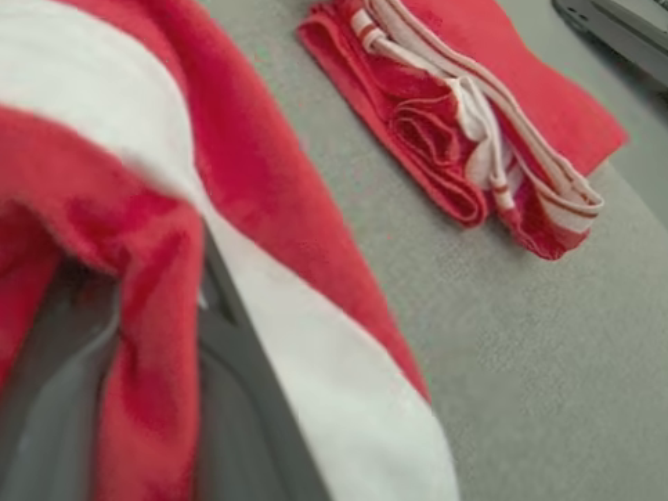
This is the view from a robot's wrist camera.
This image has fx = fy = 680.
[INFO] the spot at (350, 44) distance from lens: 0.362 meters.
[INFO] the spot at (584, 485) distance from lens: 0.337 meters.
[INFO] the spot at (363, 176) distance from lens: 0.327 meters.
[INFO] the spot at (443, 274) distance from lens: 0.331 meters.
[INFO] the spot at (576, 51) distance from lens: 1.717 meters.
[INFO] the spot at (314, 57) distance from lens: 0.353 meters.
